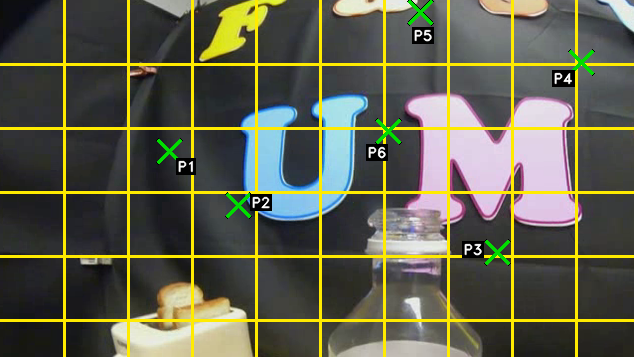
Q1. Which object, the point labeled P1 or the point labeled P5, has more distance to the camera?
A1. point labeled P1

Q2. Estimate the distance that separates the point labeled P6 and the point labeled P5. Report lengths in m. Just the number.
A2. 0.429

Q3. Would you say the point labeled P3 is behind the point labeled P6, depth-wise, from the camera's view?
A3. No.

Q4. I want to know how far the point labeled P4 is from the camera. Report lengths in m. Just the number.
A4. 0.535

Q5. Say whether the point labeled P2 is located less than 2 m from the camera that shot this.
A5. Yes.

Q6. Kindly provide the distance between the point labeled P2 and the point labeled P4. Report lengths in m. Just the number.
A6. 0.920

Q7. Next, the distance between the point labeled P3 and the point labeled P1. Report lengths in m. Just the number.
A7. 1.001

